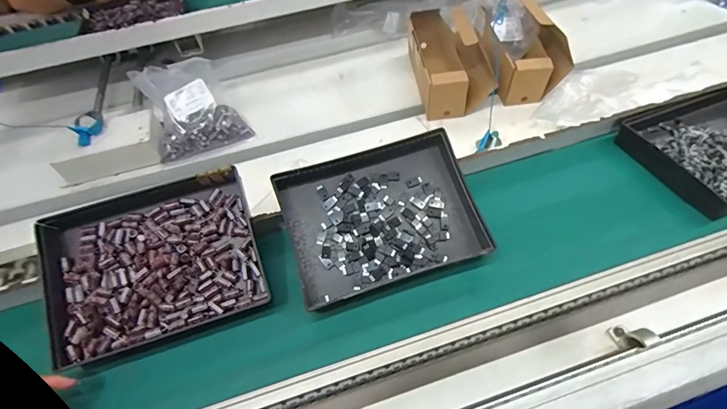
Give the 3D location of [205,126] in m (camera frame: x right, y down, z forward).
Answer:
(-0.313, -0.154, 0.767)

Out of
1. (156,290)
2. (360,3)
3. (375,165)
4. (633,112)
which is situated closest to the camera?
(156,290)

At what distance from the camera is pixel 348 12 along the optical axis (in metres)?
1.011

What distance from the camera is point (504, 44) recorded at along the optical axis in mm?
836

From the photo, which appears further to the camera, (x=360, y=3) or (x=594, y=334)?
(x=360, y=3)

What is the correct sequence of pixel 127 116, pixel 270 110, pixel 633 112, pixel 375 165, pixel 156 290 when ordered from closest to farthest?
1. pixel 156 290
2. pixel 375 165
3. pixel 633 112
4. pixel 127 116
5. pixel 270 110

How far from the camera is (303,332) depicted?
0.442 m

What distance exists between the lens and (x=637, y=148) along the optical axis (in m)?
0.547

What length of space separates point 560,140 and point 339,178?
0.317 metres

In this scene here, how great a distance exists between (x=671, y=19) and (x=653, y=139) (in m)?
0.676

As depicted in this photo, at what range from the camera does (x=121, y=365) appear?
42.3 cm

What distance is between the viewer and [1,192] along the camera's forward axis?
0.768 m

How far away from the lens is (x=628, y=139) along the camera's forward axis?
1.818ft

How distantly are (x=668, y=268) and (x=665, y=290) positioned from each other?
0.424 feet

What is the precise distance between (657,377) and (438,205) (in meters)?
0.276

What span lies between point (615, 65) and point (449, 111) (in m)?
0.390

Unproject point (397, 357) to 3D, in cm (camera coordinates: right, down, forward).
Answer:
(3.6, 16.3, 41.0)

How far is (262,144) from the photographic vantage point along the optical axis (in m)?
0.818

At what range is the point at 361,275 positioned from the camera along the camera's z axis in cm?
45.3

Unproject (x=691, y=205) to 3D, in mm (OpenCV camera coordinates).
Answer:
(418, 1, 492)

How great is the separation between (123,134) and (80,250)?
15.49 inches

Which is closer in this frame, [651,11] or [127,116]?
[127,116]

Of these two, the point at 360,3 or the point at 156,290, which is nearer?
the point at 156,290
